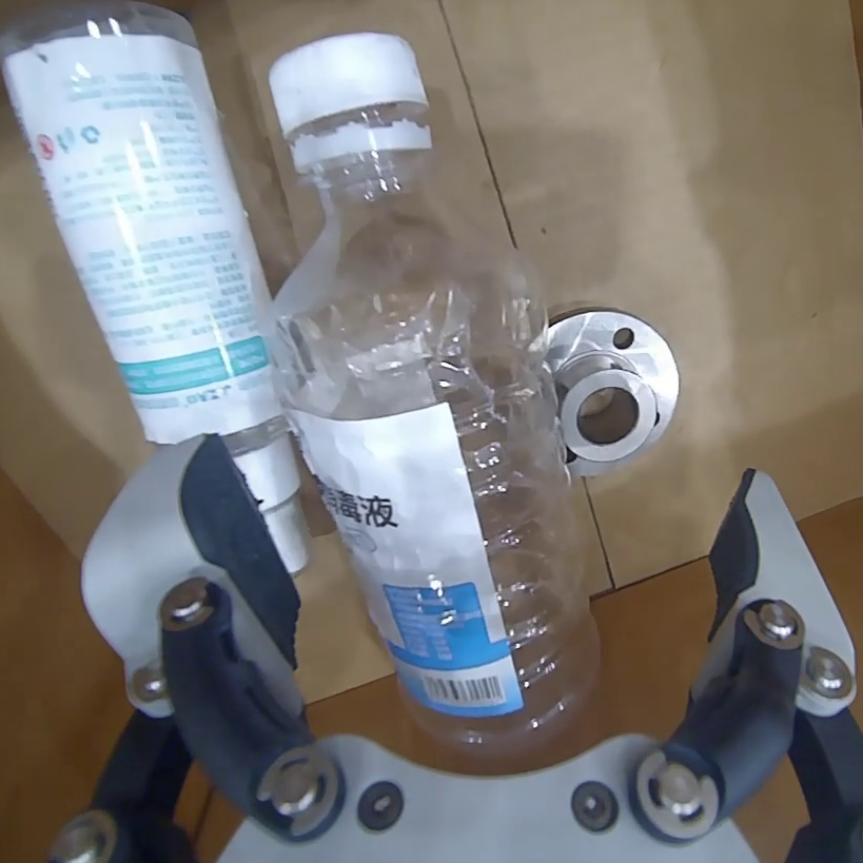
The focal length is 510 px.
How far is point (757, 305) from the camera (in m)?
0.16
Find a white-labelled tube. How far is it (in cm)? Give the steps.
Location: (143, 237)
Endpoints: (97, 319), (259, 260)
Span in the image = √((259 − 97)² + (319 − 260)²) = 172 px
True span ≈ 4.3 cm
Distance from the camera = focal length × true span / span in the image = 510 × 4.3 / 172 = 12.8 cm
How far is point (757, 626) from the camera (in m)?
0.08
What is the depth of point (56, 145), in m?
0.11
